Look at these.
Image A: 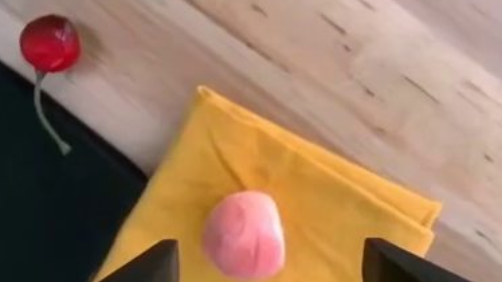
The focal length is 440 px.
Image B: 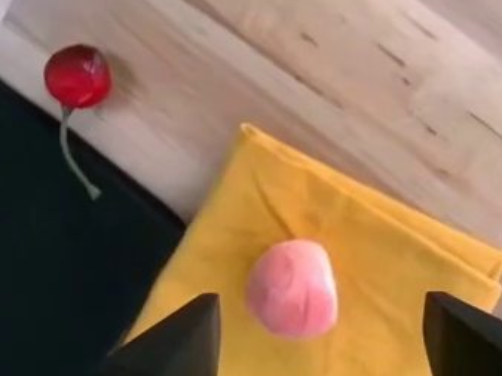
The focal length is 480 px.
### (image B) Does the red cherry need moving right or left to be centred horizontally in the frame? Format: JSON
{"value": "right"}

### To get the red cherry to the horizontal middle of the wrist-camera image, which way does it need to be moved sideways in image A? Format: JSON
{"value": "right"}

